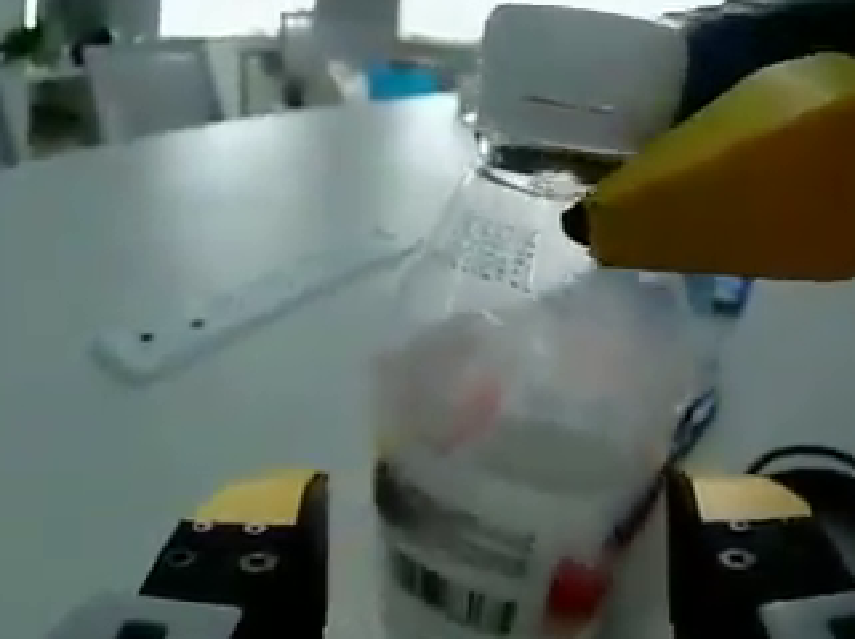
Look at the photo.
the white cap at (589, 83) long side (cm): 2.9
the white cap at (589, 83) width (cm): 2.0
